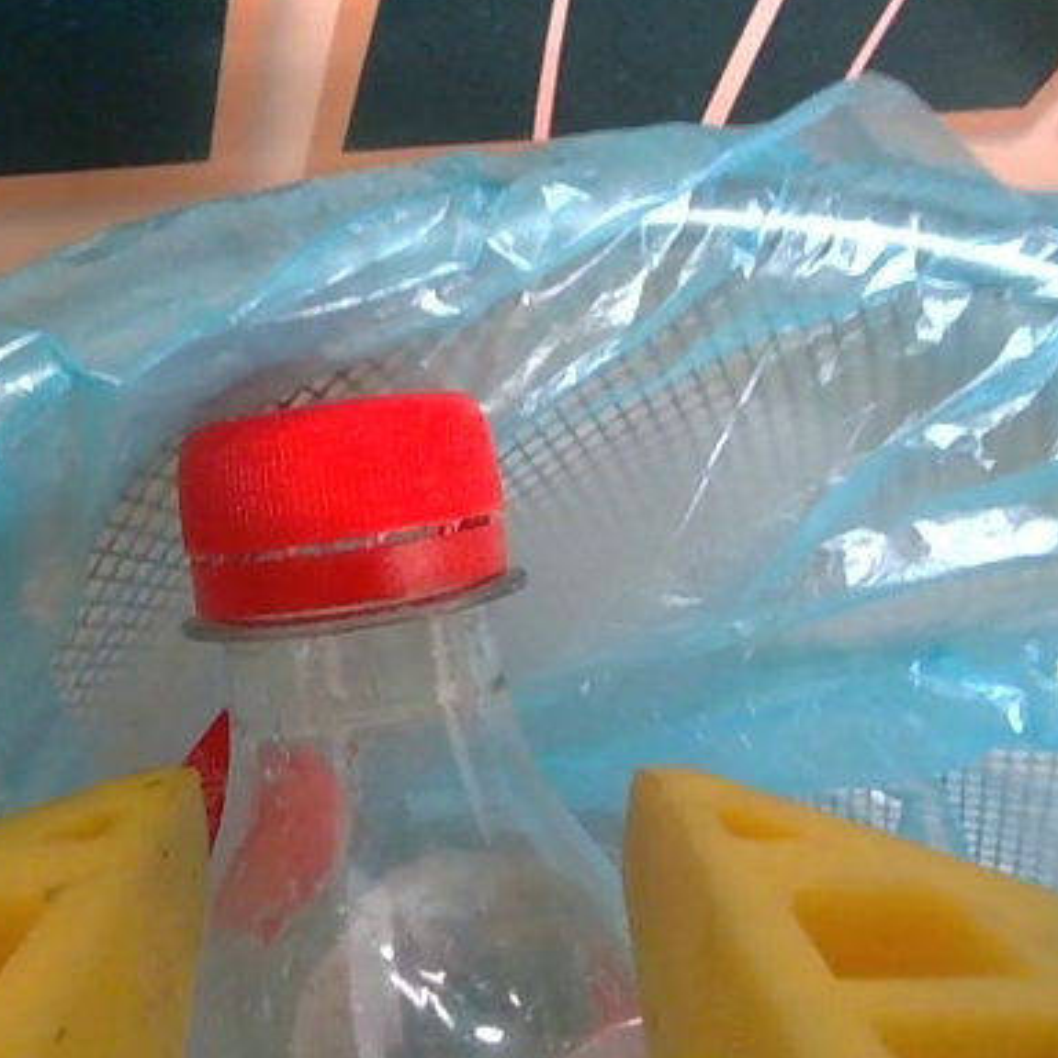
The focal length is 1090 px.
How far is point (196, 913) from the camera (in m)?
0.10
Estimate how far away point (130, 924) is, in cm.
7.6
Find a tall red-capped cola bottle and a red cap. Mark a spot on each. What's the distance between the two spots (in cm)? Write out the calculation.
Tall red-capped cola bottle: pixel (417, 916), depth ≈ 9.4 cm
Red cap: pixel (326, 511), depth ≈ 9.1 cm
Gap in the image plane ≈ 3.6 cm
Depth gap = 9.4 - 9.1 = 0.3 cm
Straight-line distance = √(gap in the image plane² + depth gap²) = √(3.6² + 0.3²) = 3.6 cm
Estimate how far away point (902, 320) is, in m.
0.12
